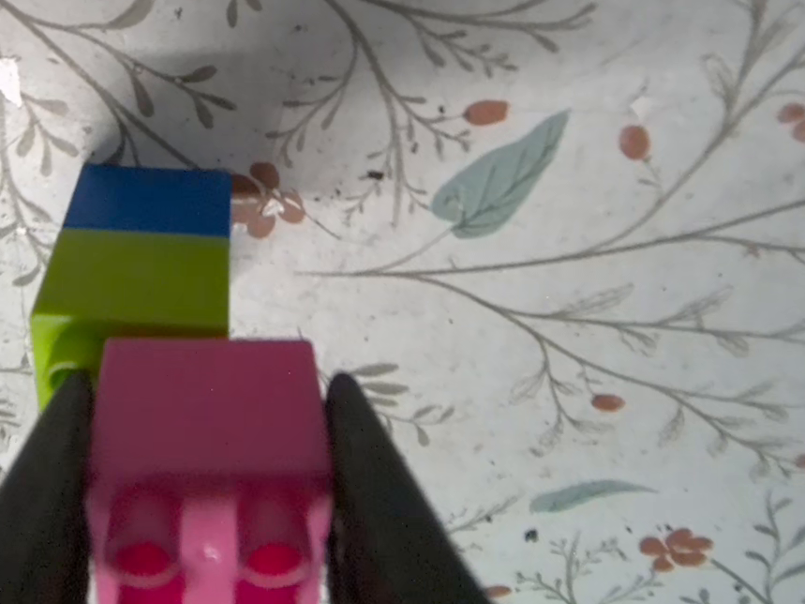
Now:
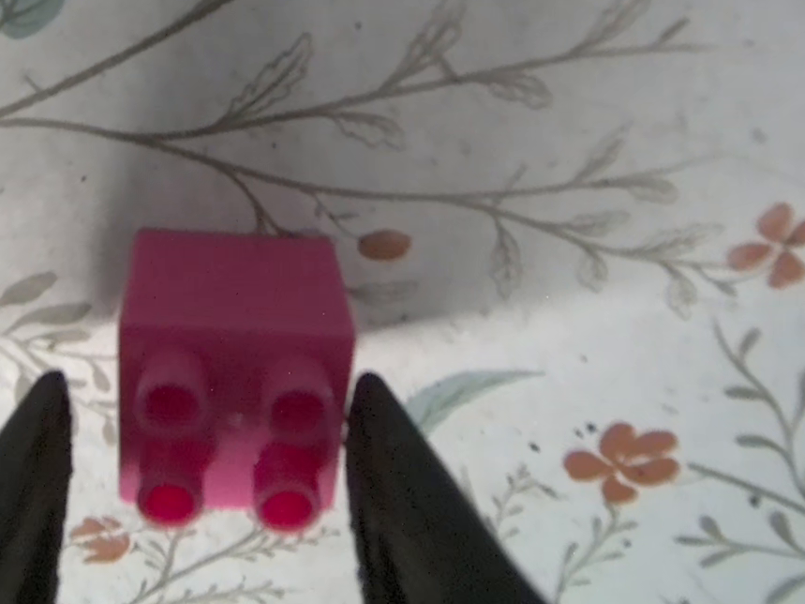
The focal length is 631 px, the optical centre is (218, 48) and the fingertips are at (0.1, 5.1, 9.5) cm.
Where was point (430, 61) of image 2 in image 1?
[693, 317]
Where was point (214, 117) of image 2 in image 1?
[550, 310]
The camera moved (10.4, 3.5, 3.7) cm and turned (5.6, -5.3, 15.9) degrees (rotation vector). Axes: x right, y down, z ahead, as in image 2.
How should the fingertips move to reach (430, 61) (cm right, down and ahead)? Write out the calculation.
Match in image 1: (693, 317)
Lens distortion: small
Corrected for the turn = (693, 317) rotated by (-5.6, 5.3, -15.9) degrees = (887, 249)
Parallax in x = 887 - 430 = 457 px
Pixels from centre = 887 - 218 = 669 px
Depth = (focal length * move right - pixels from centre * move ahead) / parallax = (631 * 10.4 - 669 * 3.7) / 457 = (6562.4 - 2475.3) / 457 = 4087.1 / 457 = 8.9 cm
Right of the camera = (x - centre x) * depth / focal length = (430 - 218) * 8.9 / 631 = 3.0 cm
Down from the camera = (y - centre y) * depth / focal length = (61 - 48) * 8.9 / 631 = 0.2 cm
Offset = (right, down, depth) - fingertips = (3.0, 0.2, 8.9) - (0.1, 5.1, 9.5) = (2.9, -4.9, -0.6) cm
Is that point where the fingertips would close? no
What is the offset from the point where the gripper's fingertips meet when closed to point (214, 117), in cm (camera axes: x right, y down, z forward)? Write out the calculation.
Match in image 1: (550, 310)
Lens distortion: small
Corrected for the turn = (550, 310) rotated by (-5.6, 5.3, -15.9) degrees = (720, 281)
Parallax in x = 720 - 214 = 506 px
Pixels from centre = 720 - 218 = 502 px
Depth = (focal length * move right - pixels from centre * move ahead) / parallax = (631 * 10.4 - 502 * 3.7) / 506 = (6562.4 - 1857.4) / 506 = 4705 / 506 = 9.3 cm
Right of the camera = (x - centre x) * depth / focal length = (214 - 218) * 9.3 / 631 = -0.1 cm
Down from the camera = (y - centre y) * depth / focal length = (117 - 48) * 9.3 / 631 = 1.0 cm
Offset = (right, down, depth) - fingertips = (-0.1, 1.0, 9.3) - (0.1, 5.1, 9.5) = (-0.2, -4.1, -0.2) cm
Is that point where the fingertips would close? no
